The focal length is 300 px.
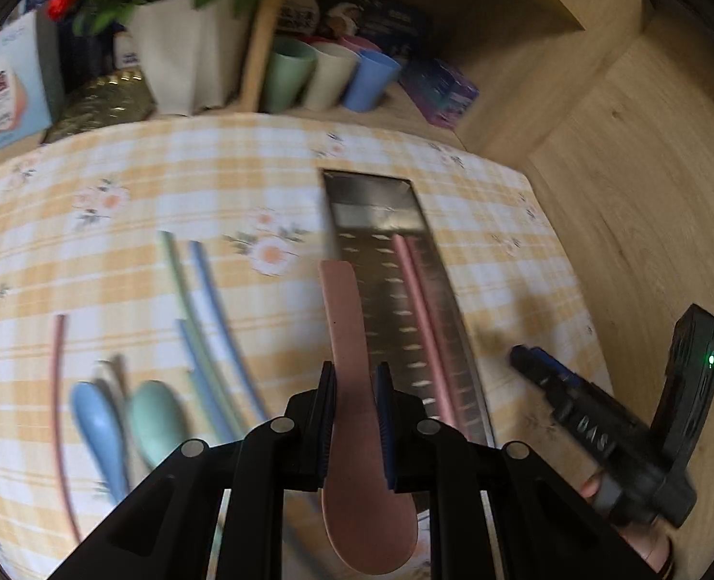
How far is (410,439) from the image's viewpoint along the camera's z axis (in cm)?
7.7

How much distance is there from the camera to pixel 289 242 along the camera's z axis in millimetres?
248

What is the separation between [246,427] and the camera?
172 mm

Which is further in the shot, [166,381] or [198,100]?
[198,100]

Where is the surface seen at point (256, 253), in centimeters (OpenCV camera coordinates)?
(-8.2, -3.0, 23.2)

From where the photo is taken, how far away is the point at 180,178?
0.774 feet

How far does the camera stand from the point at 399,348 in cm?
24.0

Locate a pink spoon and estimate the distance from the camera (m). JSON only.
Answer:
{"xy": [352, 359], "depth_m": 0.127}

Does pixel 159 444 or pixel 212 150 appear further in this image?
pixel 212 150

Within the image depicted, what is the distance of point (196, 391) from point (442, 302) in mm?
202

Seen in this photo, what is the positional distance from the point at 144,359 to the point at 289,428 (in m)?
0.156

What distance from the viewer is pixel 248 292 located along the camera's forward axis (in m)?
0.216

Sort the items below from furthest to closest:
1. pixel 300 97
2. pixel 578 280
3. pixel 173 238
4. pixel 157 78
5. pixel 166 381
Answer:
1. pixel 578 280
2. pixel 300 97
3. pixel 157 78
4. pixel 173 238
5. pixel 166 381

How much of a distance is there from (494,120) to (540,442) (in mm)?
516

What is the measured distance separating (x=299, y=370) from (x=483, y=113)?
1.784ft

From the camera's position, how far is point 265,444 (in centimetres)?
6.9

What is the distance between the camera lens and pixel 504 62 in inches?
14.65

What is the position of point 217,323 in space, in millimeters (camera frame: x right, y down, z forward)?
(-100, 24, 196)
